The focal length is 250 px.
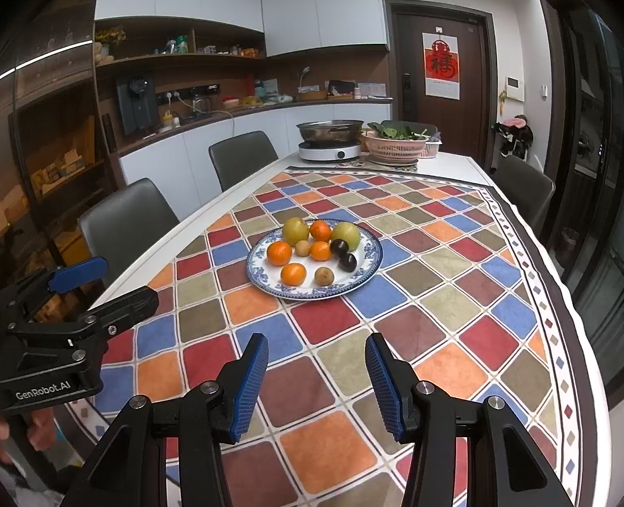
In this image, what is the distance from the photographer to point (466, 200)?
0.575 meters

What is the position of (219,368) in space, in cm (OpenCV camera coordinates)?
(-10.7, 13.1, 25.5)

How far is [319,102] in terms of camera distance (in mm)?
1841

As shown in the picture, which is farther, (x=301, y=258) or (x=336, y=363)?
(x=301, y=258)

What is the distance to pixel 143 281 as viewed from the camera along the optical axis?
41.1 cm

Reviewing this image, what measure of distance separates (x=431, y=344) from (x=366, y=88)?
7.349ft

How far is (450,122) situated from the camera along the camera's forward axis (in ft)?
6.229

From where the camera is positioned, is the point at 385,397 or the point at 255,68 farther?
the point at 255,68

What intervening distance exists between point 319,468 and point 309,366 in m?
0.113

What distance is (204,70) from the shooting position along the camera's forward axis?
1.467 meters

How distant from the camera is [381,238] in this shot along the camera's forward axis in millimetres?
447

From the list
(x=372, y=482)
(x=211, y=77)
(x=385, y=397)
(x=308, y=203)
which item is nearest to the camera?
(x=385, y=397)

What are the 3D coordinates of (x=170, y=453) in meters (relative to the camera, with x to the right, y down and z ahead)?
(-0.145, 0.197, 0.165)

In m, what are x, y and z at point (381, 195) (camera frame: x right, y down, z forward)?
(0.176, -0.148, 0.614)

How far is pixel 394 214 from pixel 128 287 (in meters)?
0.573

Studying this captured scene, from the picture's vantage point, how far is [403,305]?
311 mm

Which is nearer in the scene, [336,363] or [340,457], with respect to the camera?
[340,457]

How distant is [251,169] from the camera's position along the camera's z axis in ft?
3.492

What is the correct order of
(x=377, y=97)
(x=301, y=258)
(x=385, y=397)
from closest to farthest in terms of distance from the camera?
(x=385, y=397)
(x=301, y=258)
(x=377, y=97)

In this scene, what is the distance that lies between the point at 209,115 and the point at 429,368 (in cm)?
177.1

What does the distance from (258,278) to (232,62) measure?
219.5 cm

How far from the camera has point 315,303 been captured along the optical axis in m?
0.331

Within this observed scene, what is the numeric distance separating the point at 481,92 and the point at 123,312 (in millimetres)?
2718
